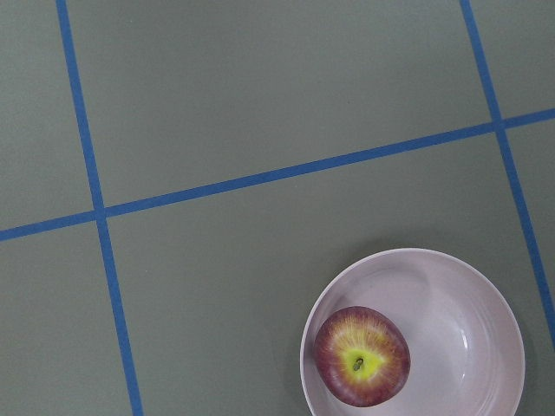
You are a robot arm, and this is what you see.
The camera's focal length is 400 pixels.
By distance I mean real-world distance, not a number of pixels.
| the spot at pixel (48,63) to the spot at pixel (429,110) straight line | 38.6 cm |
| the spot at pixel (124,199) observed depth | 39.5 cm |
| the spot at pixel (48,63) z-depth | 40.5 cm |
